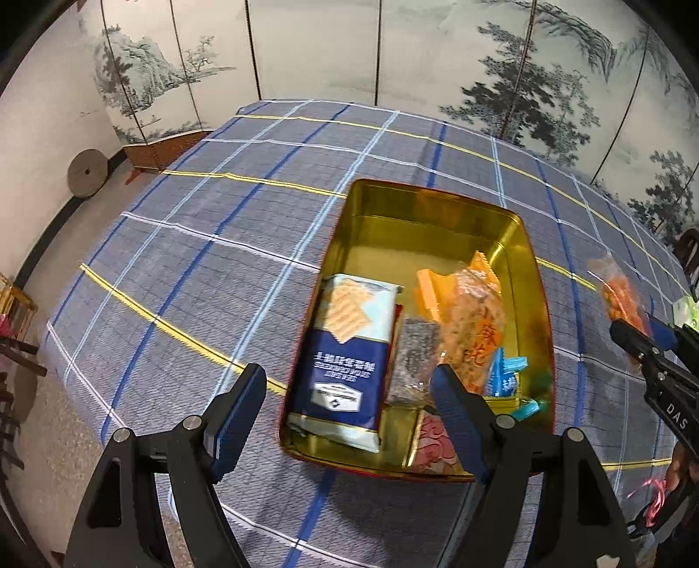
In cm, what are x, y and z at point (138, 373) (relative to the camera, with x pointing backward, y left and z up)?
(-18.8, 19.7, -7.2)

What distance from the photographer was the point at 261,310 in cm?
22.5

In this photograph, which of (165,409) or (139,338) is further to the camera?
(139,338)

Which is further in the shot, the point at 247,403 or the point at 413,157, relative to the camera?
the point at 413,157

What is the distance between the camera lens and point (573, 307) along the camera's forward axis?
0.23 m

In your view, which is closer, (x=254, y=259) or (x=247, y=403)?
(x=247, y=403)

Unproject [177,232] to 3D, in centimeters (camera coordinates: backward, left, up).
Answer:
(-27.8, 21.2, 7.9)

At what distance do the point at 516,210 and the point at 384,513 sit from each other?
0.38m

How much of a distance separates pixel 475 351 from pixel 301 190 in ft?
0.87

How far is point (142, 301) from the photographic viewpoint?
0.746 ft

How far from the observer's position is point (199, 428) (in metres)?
0.07

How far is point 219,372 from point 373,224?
8.17 inches

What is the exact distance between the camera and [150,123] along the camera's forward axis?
3.520 feet

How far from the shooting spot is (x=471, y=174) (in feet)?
1.12

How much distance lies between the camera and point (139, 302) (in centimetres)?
22.7

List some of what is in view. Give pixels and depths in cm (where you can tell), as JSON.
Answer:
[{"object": "blue cracker pack", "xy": [345, 350], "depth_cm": 17.4}, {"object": "pink sweet", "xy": [433, 441], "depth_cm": 14.6}, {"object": "orange twist-snack bag", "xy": [472, 323], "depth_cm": 15.9}, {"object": "blue checked tablecloth", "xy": [219, 262], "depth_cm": 25.2}, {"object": "painted folding screen", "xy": [437, 53]}, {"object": "round stone disc", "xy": [88, 173]}]

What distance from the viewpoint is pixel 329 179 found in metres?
0.32

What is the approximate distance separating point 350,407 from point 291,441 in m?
0.04
